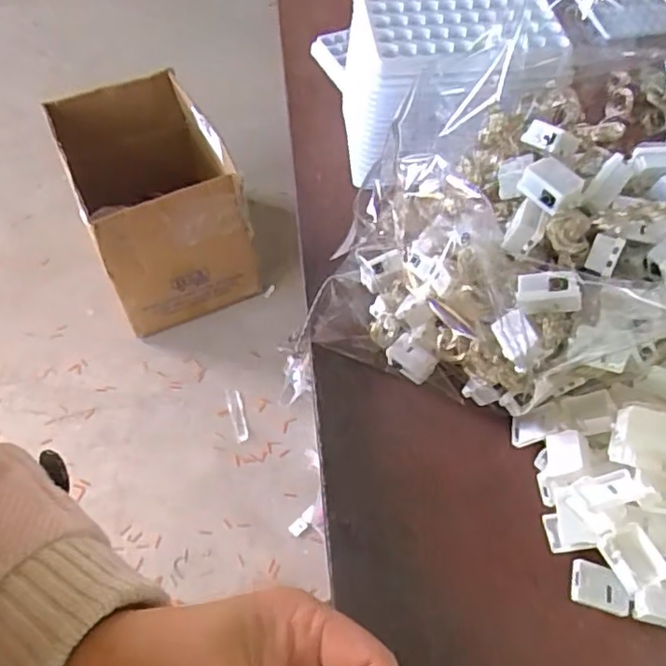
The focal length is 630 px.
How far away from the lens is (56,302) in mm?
1290

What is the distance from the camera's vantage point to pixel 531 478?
0.33 m

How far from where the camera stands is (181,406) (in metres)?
1.17

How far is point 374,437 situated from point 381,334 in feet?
0.21

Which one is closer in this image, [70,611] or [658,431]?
[70,611]

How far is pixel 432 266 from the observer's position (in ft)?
1.18

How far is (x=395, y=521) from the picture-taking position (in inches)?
12.58

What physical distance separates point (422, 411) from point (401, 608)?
0.348ft

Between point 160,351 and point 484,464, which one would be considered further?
point 160,351

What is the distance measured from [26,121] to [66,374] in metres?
0.88

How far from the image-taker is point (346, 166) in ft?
1.55

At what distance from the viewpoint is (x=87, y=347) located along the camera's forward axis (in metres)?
1.22

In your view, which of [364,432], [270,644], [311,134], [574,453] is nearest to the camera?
[270,644]

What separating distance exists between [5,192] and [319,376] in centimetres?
142.4

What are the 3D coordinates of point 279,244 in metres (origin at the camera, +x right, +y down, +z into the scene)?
(-0.121, -0.199, 1.415)

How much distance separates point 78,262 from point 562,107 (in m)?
1.22

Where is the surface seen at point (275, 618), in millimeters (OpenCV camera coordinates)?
(-21, 105, 231)

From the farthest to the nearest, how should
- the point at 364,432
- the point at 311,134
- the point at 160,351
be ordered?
the point at 160,351, the point at 311,134, the point at 364,432

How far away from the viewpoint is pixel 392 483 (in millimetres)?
333

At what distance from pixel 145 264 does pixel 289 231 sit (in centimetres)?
40.0

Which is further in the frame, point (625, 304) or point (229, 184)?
point (229, 184)

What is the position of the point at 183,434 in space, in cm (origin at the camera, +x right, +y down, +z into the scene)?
(-27.2, 18.4, 113.8)

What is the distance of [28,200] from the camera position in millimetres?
1507
